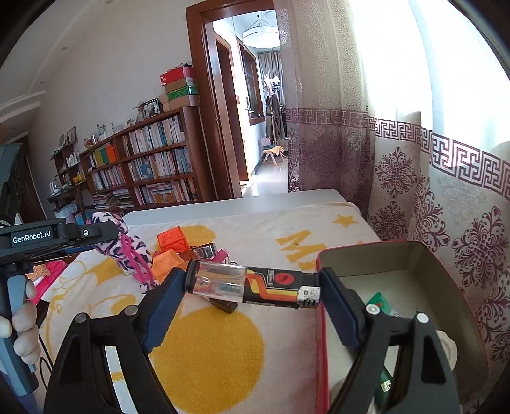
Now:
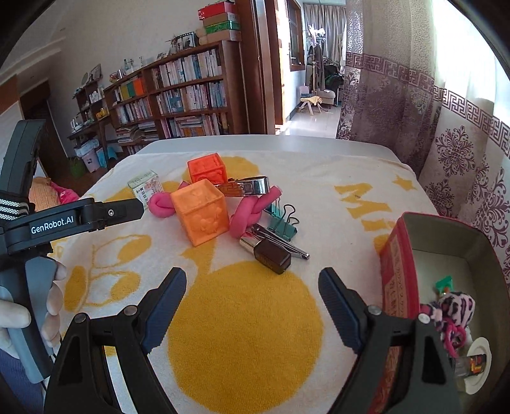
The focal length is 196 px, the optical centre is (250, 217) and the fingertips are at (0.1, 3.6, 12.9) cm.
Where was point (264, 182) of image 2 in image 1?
[212, 248]
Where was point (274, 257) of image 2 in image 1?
[224, 301]
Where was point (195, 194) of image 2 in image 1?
[164, 262]
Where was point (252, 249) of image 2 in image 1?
[209, 298]
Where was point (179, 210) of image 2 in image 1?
[153, 274]
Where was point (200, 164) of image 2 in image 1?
[167, 237]
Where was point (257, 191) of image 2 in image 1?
[209, 255]
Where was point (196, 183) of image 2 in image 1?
[164, 253]
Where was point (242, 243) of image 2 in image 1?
[201, 294]
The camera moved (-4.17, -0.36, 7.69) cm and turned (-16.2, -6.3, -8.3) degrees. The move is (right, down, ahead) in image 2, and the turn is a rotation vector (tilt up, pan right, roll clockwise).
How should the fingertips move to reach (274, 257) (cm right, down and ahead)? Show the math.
Match in image 1: (224, 301)
Lens distortion: too large to triangulate
Depth by eye ≈ 18.7 cm
Right of the camera = (x − centre x) × depth ÷ focal length = (274 − 250) × 18.7 ÷ 196 = 2.3 cm
Down from the camera = (y − centre y) × depth ÷ focal length = (257 − 217) × 18.7 ÷ 196 = 3.8 cm
From the fingertips = (right, down, depth) − fingertips = (2.3, 3.8, 18.7) − (0.1, 3.6, 12.9) = (2.2, 0.2, 5.8) cm
Would closing now pinch that exact spot? no
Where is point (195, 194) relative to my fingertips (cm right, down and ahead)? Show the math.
Match in image 1: (164, 262)
Lens distortion: small
Without the rotation = (164, 262) rotated by (16.2, 6.3, 8.3) degrees = (188, 195)
Disparity in x = 188 − 195 = -7 px, too small to triangulate
Depth by eye ≈ 22.8 cm
Right of the camera ≈ -6.7 cm
Down from the camera ≈ -2.7 cm
From the fingertips = (right, down, depth) − fingertips = (-6.7, -2.7, 22.8) − (0.1, 3.6, 12.9) = (-6.8, -6.3, 9.9) cm
Would closing now pinch that exact spot? no
